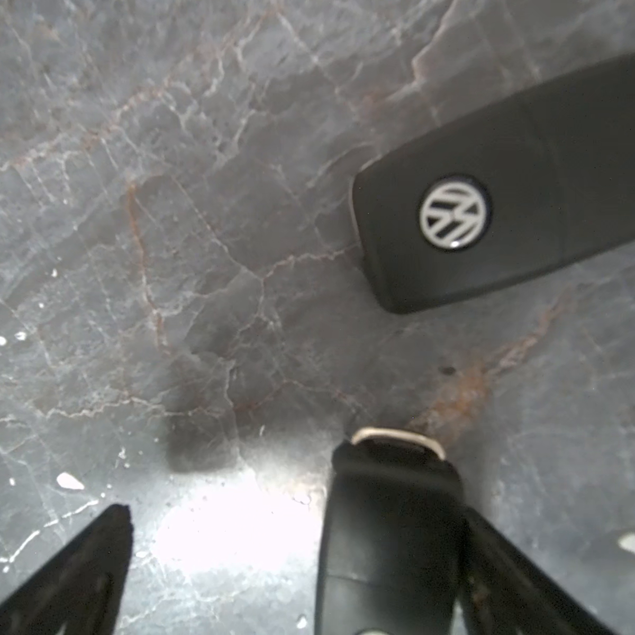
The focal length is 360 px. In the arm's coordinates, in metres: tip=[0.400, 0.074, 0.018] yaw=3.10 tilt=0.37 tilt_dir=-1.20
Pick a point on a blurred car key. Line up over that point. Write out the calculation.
Blurred car key: at (394, 540)
Going straight down, the gripper lands at: (300, 501)
Offset right in the picture: about 0.024 m
Offset up in the picture: about 0.008 m (as if seen from straight overhead; perspective puts the point's pixel below the landing spot)
Picture right, in the arm's axes = (cos(yaw), sin(yaw)) = (cos(3.10), sin(3.10)) = (-0.999, 0.042)
Picture up, in the arm's axes = (-sin(yaw), cos(yaw)) = (-0.042, -0.999)
Move = offset right * picture right + offset up * picture up = 0.024 * (-0.999, 0.042) + 0.008 * (-0.042, -0.999) = (-0.024, -0.007) m
New position = tip + move = (0.400, 0.074) + (-0.024, -0.007) = (0.376, 0.067) m
Length of the move = sqrt((-0.024)^2 + (-0.007)^2) = 0.025 m
Already lined up (within 0.02 m)? 0.025 >= 0.02, so no
